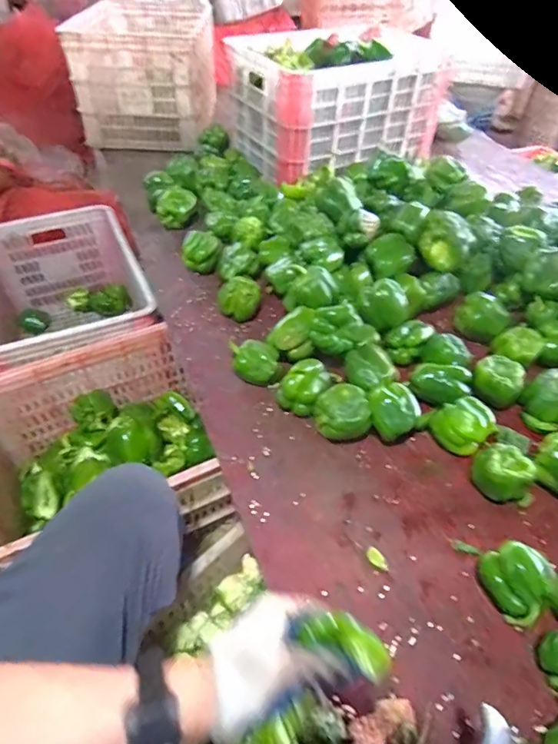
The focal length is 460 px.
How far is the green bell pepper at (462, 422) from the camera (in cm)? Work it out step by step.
Edge pixels: (439, 445), (483, 402)
True size ≈ 8.8 cm
Size in the image = √((483 − 439)² + (445 − 402)²) = 62 px
Depth = focal length × true size ÷ size in the image = 460 × 8.8 ÷ 62 = 65.3 cm
